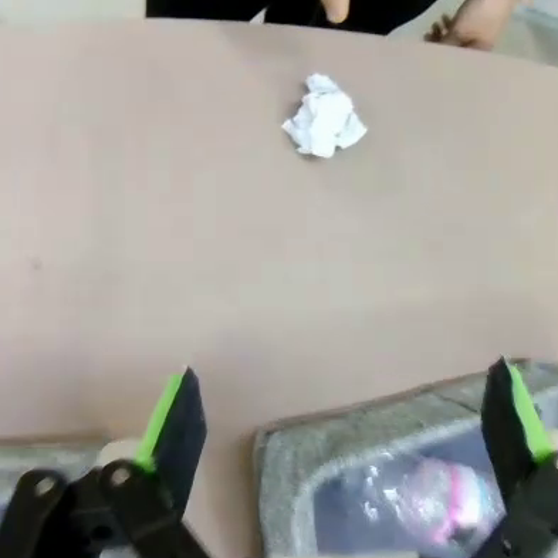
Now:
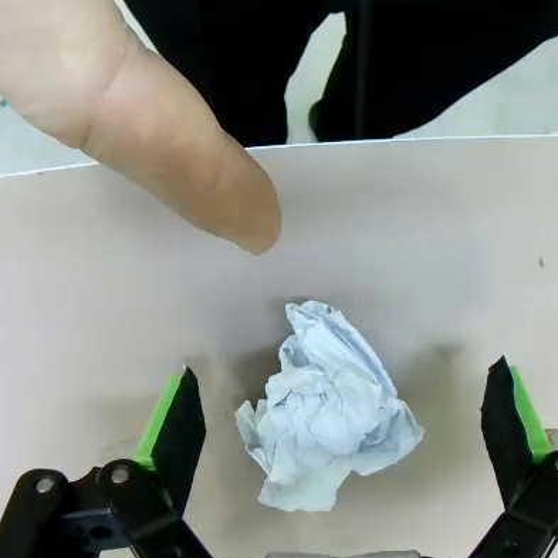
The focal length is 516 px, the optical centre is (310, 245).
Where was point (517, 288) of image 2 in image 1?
[399, 94]
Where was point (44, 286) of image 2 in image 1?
[191, 66]
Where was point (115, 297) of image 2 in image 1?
[228, 73]
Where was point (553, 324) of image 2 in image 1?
[416, 111]
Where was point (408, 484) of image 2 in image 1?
[360, 170]
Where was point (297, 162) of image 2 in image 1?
[306, 32]
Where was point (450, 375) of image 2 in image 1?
[373, 123]
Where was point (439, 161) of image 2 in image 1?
[363, 40]
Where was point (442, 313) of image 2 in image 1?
[367, 97]
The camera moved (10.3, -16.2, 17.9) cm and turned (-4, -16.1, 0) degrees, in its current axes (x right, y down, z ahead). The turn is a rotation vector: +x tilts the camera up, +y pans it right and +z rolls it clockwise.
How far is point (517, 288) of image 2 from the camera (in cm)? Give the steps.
Same point in image 1: (399, 94)
Lens distortion: too large to triangulate
Depth by eye ≈ 17.2 cm
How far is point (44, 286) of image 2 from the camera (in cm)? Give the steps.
Same point in image 1: (191, 66)
Lens distortion: too large to triangulate
Depth by eye ≈ 15.9 cm
